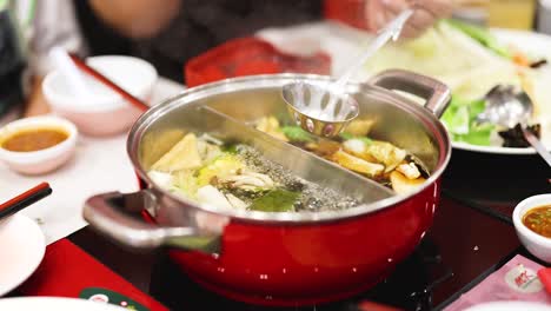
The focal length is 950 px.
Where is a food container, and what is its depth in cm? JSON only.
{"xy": [281, 237], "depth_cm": 78.9}
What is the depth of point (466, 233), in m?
0.938
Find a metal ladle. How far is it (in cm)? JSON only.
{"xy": [333, 94], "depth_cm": 99.6}
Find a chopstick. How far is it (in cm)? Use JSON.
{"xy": [108, 83], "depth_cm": 110.3}
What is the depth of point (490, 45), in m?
1.302
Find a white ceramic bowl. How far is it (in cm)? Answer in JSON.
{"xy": [101, 97], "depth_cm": 114.0}
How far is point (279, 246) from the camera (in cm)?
79.4
